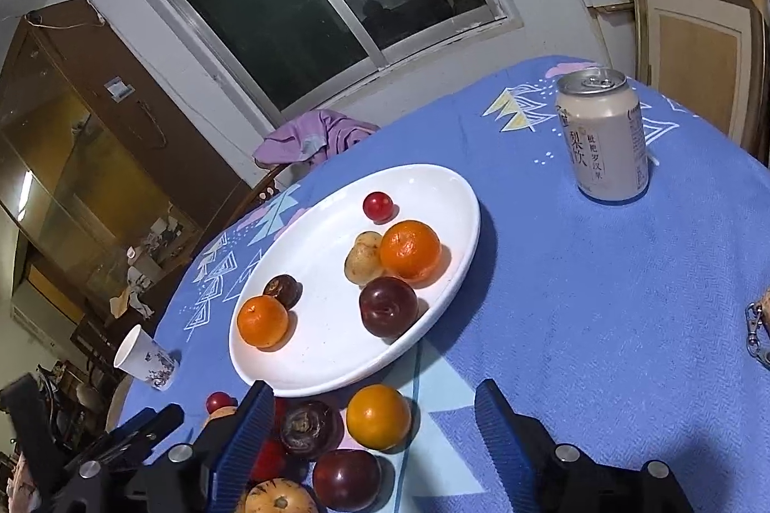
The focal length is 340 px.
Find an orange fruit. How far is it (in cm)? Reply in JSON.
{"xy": [378, 416], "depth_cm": 17.6}
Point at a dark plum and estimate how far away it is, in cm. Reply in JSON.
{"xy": [346, 479], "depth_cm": 15.9}
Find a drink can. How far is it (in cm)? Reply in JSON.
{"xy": [603, 138], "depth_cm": 17.0}
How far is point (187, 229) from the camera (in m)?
1.31
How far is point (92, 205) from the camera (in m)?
1.17
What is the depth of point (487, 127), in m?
0.37
